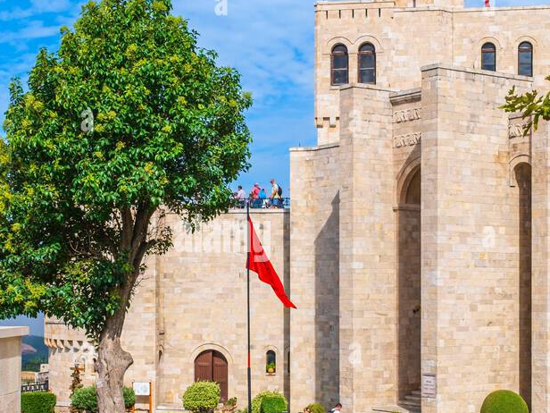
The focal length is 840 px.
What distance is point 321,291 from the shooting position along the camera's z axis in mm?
30903

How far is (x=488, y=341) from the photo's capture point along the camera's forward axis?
2482 cm

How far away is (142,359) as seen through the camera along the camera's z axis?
32.6 metres

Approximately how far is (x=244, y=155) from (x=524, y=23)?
25.5 m

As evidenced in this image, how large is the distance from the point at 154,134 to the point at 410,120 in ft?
42.0

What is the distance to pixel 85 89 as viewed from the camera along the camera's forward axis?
16.1m

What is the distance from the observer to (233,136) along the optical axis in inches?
705

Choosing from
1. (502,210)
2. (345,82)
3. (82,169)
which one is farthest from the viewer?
(345,82)

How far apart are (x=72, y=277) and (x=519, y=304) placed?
14.4 meters

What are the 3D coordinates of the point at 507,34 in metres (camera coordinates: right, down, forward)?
(10.51, -7.73, 39.78)

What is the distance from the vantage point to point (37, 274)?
1804cm

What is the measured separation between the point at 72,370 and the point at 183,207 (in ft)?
53.9

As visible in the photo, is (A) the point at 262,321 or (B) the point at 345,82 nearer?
(A) the point at 262,321

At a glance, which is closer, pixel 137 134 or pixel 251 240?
pixel 137 134

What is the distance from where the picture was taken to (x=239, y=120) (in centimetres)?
1830

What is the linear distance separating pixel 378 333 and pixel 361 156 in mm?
5585

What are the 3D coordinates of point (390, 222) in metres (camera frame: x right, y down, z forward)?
(3.70, 0.52, 27.38)

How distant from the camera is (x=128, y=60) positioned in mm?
16568

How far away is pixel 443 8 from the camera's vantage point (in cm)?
4123

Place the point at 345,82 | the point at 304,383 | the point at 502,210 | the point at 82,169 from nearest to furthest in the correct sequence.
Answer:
1. the point at 82,169
2. the point at 502,210
3. the point at 304,383
4. the point at 345,82

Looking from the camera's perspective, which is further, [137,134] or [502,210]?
[502,210]

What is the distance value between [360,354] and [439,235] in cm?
473

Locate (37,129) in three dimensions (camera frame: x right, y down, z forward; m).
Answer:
(-4.77, -1.55, 16.78)
